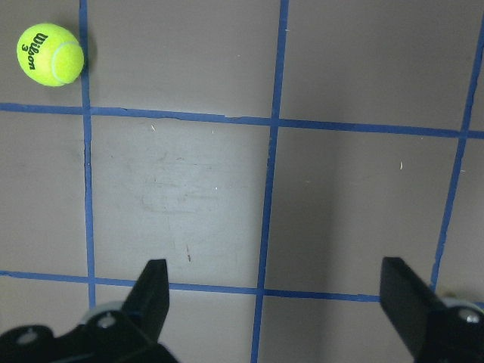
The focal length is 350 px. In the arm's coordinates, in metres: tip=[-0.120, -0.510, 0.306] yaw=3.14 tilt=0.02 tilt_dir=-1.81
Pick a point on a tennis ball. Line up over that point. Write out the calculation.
Tennis ball: pixel (49, 52)
Going straight down, the gripper lands at: (261, 165)
Offset right in the image ≈ -0.223 m
Offset up in the image ≈ 0.135 m
Image right, in the arm's axes = (cos(yaw), sin(yaw)) = (cos(3.14), sin(3.14)) = (-1.000, 0.002)
Image up, in the arm's axes = (-sin(yaw), cos(yaw)) = (-0.002, -1.000)
Move = offset right × image right + offset up × image up = -0.223 × (-1.000, 0.002) + 0.135 × (-0.002, -1.000) = (0.223, -0.135) m
Goal = tip + move = (-0.120, -0.510) + (0.223, -0.135) = (0.103, -0.645) m
Distance to move = √(0.223² + (-0.135)²) = 0.261 m
Lined up before the move (within 0.02 m)? 0.261 ≥ 0.02, so no
